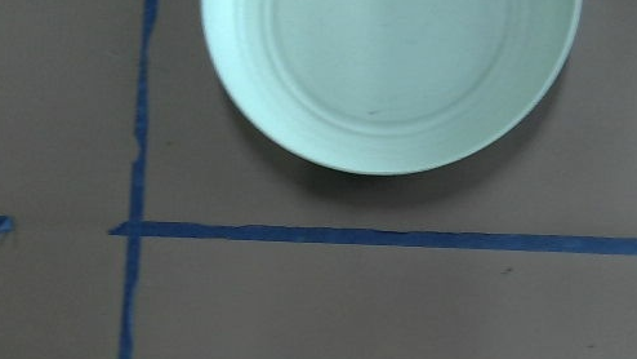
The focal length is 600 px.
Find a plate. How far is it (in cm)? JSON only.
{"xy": [378, 58], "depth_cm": 38.0}
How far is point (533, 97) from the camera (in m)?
0.343
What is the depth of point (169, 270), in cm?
39.4
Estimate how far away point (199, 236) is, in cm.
39.3
